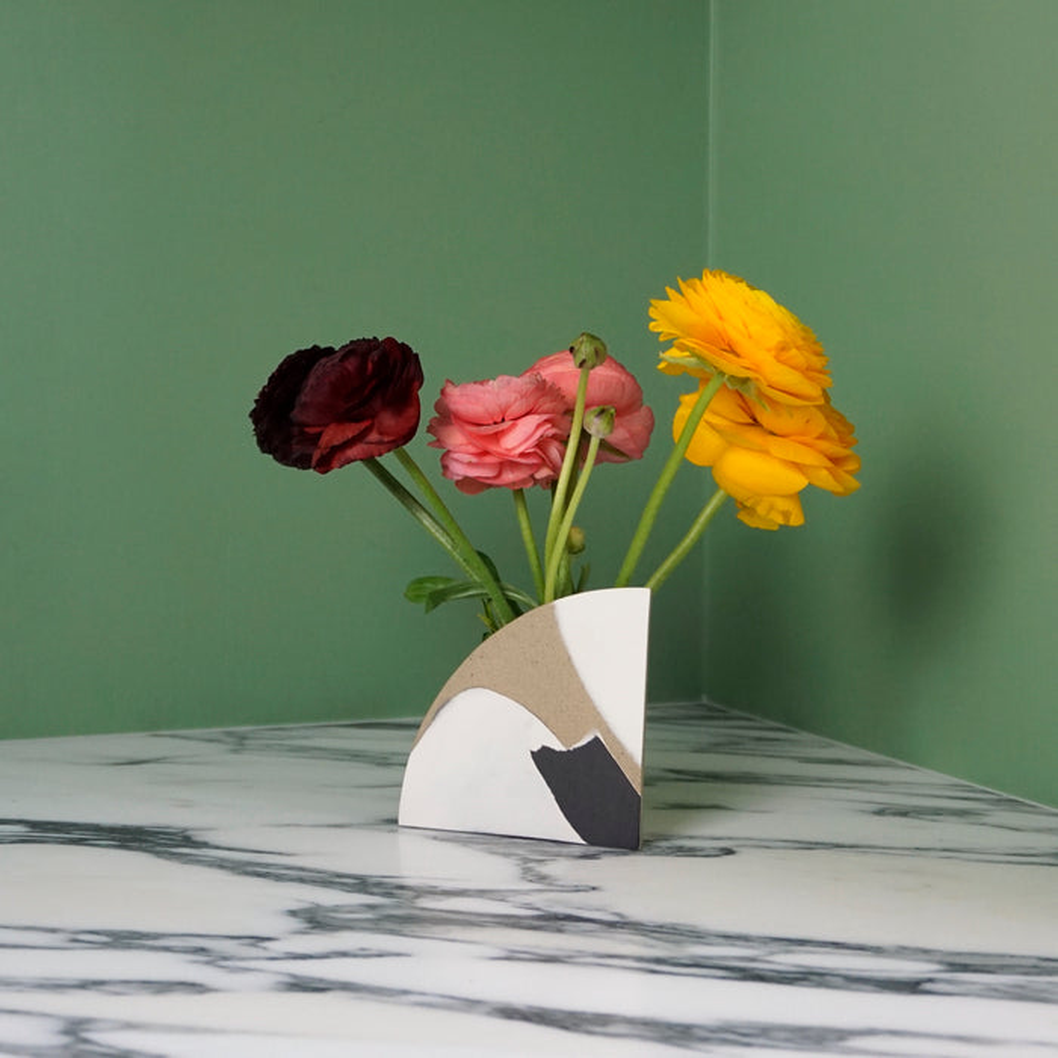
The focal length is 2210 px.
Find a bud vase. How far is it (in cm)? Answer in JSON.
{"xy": [540, 727], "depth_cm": 83.6}
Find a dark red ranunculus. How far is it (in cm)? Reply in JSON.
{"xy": [339, 404], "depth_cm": 84.3}
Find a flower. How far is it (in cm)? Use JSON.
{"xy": [771, 454], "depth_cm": 85.3}
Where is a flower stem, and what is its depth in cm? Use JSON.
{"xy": [667, 479], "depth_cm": 87.0}
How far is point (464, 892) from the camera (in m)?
0.785
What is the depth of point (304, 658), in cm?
110.2
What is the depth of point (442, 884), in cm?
79.4
